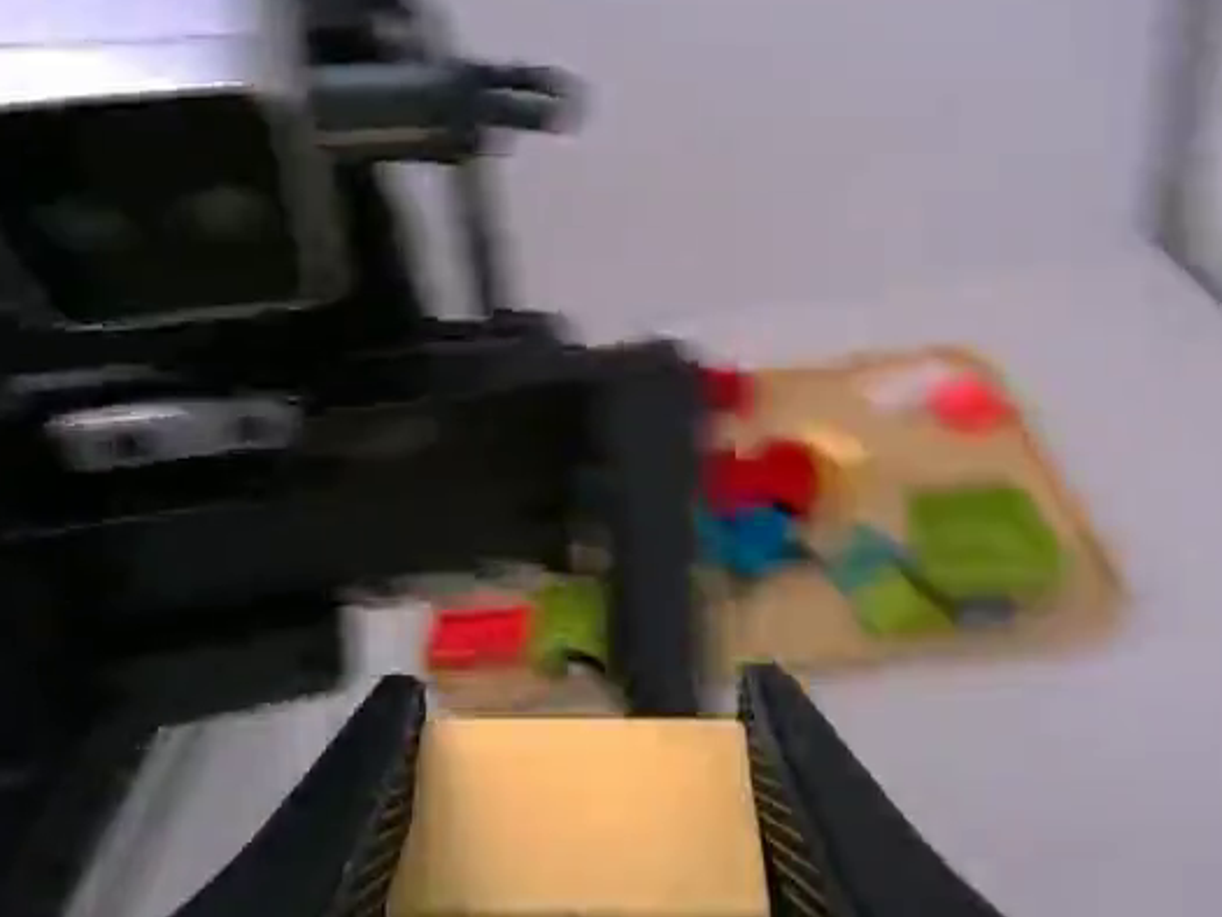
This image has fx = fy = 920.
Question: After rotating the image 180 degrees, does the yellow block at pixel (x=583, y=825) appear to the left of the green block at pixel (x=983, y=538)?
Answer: No.

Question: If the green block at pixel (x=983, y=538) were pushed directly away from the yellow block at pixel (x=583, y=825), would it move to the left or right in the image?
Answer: Right.

